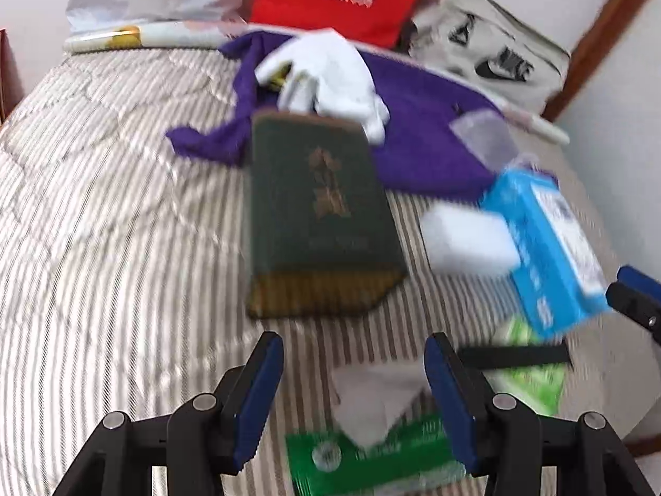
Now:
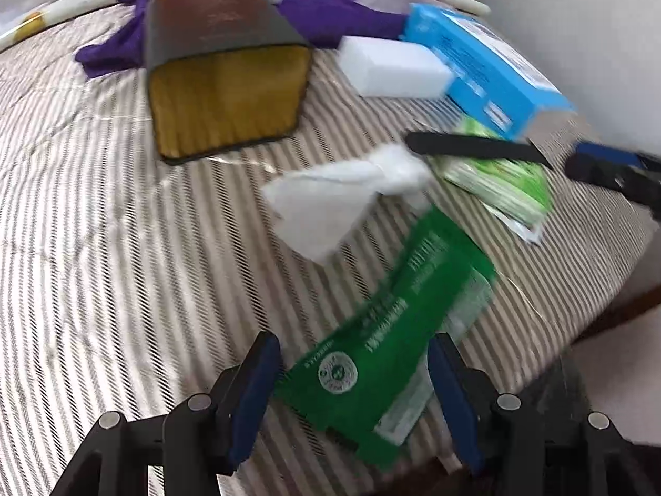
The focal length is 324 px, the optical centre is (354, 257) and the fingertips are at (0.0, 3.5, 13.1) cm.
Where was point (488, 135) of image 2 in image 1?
[529, 339]
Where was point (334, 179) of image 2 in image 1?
[391, 379]
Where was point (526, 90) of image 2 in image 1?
[575, 298]
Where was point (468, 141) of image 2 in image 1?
[509, 352]
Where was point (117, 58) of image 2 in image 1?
[214, 157]
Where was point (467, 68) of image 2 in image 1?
[534, 255]
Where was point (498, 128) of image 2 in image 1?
[541, 326]
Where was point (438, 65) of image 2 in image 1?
[508, 247]
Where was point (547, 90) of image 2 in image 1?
[594, 293]
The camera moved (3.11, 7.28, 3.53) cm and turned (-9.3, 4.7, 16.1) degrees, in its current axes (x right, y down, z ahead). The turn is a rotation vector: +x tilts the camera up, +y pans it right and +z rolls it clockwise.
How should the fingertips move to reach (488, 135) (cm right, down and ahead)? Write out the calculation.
Same point in image 1: (529, 339)
Lens distortion: too large to triangulate
Estimated depth ≈ 19.6 cm
Right of the camera ≈ 9.2 cm
Down from the camera ≈ -8.3 cm
From the fingertips = (right, down, depth) − fingertips = (9.2, -8.3, 19.6) − (0.0, 3.5, 13.1) = (9.2, -11.8, 6.5) cm
Is that point where the fingertips would close? no
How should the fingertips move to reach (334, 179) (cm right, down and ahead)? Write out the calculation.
Same point in image 1: (391, 379)
Lens distortion: small
Corrected for the turn = (391, 379) rotated by (9.3, -4.7, -16.1) degrees = (387, 311)
Disparity in y = 311 − 179 = 132 px
Pixels from centre = 311 − 257 = 54 px
Depth = (focal length × move down − pixels from centre × move ahead) ÷ disparity = (324 × 7.28 − 54 × 3.53) ÷ 132 = (2358.72 − 190.62) ÷ 132 = 2168.1 ÷ 132 = 16.4 cm
Right of the camera = (x − centre x) × depth ÷ focal length = (334 − 354) × 16.4 ÷ 324 = -1.0 cm
Down from the camera = (y − centre y) × depth ÷ focal length = (179 − 257) × 16.4 ÷ 324 = -3.9 cm
From the fingertips = (right, down, depth) − fingertips = (-1.0, -3.9, 16.4) − (0.0, 3.5, 13.1) = (-1.0, -7.4, 3.3) cm
Is that point where the fingertips would close? no
